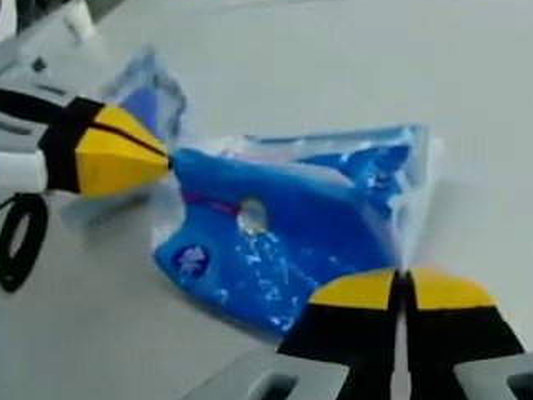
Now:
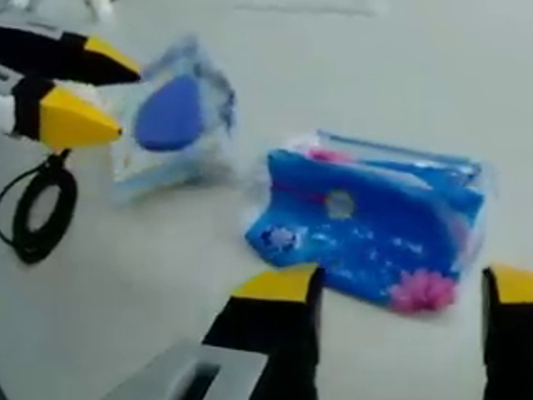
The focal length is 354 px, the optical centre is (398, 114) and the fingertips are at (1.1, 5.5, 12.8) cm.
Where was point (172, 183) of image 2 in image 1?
[124, 202]
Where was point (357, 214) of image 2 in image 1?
[270, 223]
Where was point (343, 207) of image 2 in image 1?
[255, 217]
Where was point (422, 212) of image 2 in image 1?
[343, 212]
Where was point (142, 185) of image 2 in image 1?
[98, 206]
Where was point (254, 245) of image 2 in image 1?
[165, 270]
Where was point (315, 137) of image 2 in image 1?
[241, 142]
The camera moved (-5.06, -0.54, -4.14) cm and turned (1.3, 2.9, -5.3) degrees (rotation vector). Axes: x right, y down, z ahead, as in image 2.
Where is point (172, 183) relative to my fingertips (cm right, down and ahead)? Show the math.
In image 1: (124, 202)
Lens distortion: too large to triangulate
Depth by eye: about 22.6 cm
Right of the camera: about -17.2 cm
Down from the camera: about 5.2 cm
Offset = (right, down, depth) - fingertips = (-17.2, 5.2, 22.6) - (1.1, 5.5, 12.8) = (-18.3, -0.3, 9.8) cm
Would the fingertips close on that exact spot? no
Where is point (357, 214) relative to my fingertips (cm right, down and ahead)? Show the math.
In image 1: (270, 223)
Lens distortion: large, but it has little effect on this depth
Without the rotation = (270, 223) rotated by (-1.3, -2.9, 5.3) degrees = (238, 221)
Shift in x = 238 - 357 = -119 px
Pixels from centre = 238 - 398 = -160 px
Depth = (focal length * move right - pixels from centre * move ahead) / shift = (354 * (-5.06) - (-160) * (-4.14)) / (-119) = (-1791.24 - 662.4) / (-119) = -2453.64 / (-119) = 20.6 cm
Right of the camera: about -2.5 cm
Down from the camera: about 6.0 cm
Offset = (right, down, depth) - fingertips = (-2.5, 6.0, 20.6) - (1.1, 5.5, 12.8) = (-3.6, 0.5, 7.8) cm
Would the fingertips close on that exact spot? no
